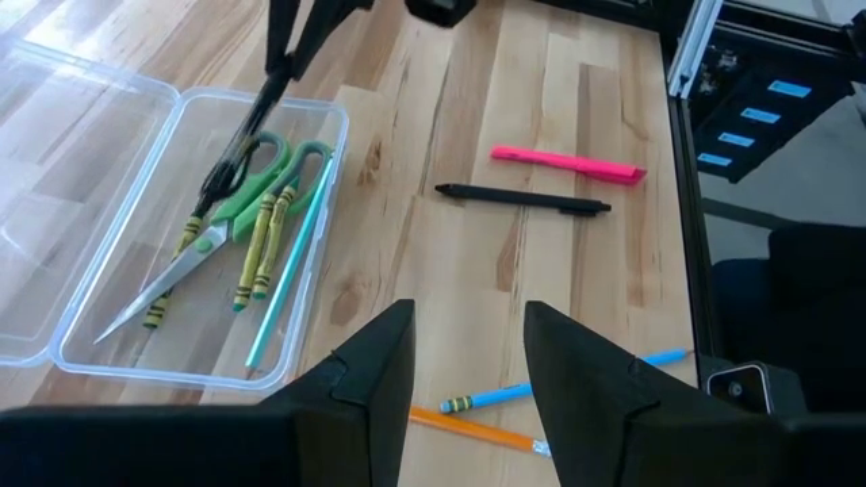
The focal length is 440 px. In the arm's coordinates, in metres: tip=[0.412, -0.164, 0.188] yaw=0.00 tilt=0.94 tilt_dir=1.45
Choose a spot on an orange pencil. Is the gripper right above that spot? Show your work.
Orange pencil: pixel (489, 433)
Going straight down, the gripper lands at: (404, 445)
Error right in the image ~ 0.051 m
Error up in the image ~ 0.007 m
Image right, in the arm's axes = (cos(yaw), sin(yaw)) = (cos(0.00), sin(0.00)) = (1.000, 0.000)
Image up, in the arm's axes = (-sin(yaw), cos(yaw)) = (0.000, 1.000)
Move = error right * image right + error up * image up = 0.051 * (1.000, 0.000) + 0.007 * (0.000, 1.000) = (0.051, 0.007) m
Target = tip + move = (0.412, -0.164) + (0.051, 0.007) = (0.463, -0.157) m
Length of the move = sqrt(0.051**2 + 0.007**2) = 0.051 m
Lined up (within 0.02 m)? 0.051 >= 0.02, so no
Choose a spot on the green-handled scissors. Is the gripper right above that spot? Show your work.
Green-handled scissors: pixel (233, 221)
Going straight down, the gripper lands at: (404, 445)
Error right in the image ~ -0.126 m
Error up in the image ~ 0.136 m
Image right, in the arm's axes = (cos(yaw), sin(yaw)) = (cos(0.00), sin(0.00)) = (1.000, 0.000)
Image up, in the arm's axes = (-sin(yaw), cos(yaw)) = (0.000, 1.000)
Move = error right * image right + error up * image up = -0.126 * (1.000, 0.000) + 0.136 * (0.000, 1.000) = (-0.126, 0.136) m
Target = tip + move = (0.412, -0.164) + (-0.126, 0.136) = (0.286, -0.028) m
Length of the move = sqrt((-0.126)**2 + 0.136**2) = 0.185 m
Lined up (within 0.02 m)? 0.185 >= 0.02, so no
